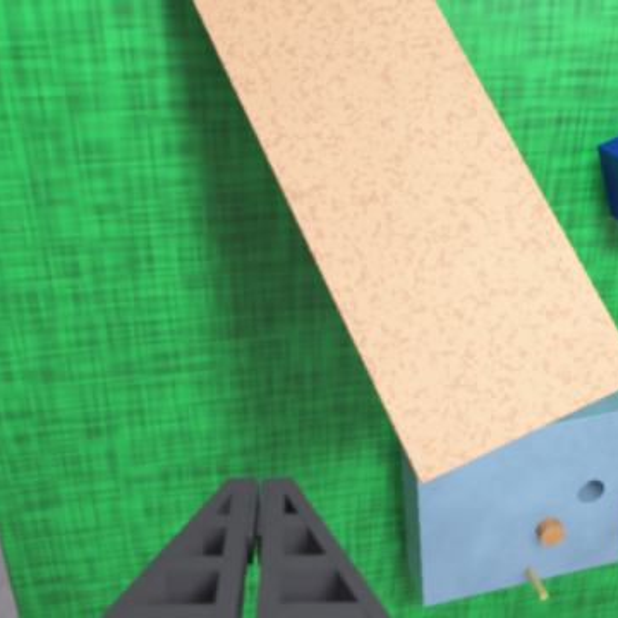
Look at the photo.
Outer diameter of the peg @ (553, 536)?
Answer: ~1.7cm
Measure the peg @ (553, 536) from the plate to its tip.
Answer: ~0.8cm
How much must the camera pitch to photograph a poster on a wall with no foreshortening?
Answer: ~62°
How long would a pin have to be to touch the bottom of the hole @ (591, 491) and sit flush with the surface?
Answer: ~1.4cm
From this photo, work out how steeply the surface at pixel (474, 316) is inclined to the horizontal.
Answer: ~42°
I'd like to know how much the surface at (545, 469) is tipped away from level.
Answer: ~0°
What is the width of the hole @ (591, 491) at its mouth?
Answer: ~1.9cm
